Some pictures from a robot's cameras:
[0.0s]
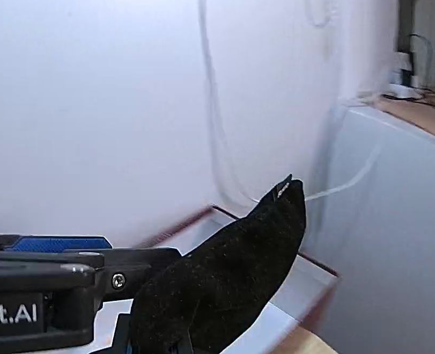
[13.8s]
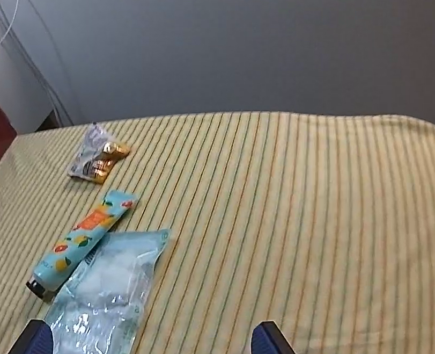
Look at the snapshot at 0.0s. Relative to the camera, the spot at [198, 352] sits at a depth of 9 centimeters.
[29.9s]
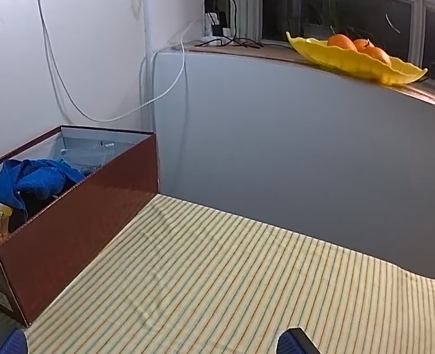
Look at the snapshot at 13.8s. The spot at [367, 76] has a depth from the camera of 53 centimeters.
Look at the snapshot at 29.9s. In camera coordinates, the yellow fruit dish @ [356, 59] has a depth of 55 centimeters.
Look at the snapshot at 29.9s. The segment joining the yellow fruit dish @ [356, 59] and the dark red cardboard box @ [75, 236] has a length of 55 centimeters.
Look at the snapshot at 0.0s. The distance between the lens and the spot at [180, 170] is 37 centimeters.
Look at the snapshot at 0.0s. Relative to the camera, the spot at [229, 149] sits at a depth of 42 centimeters.
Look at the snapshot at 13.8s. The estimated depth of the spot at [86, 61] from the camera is 63 centimeters.
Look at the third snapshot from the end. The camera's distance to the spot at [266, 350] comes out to 24 centimeters.
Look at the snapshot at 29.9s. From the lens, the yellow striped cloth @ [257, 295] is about 34 centimeters away.
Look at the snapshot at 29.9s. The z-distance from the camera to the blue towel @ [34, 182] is 32 centimeters.
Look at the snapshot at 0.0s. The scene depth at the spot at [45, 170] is 26 centimeters.
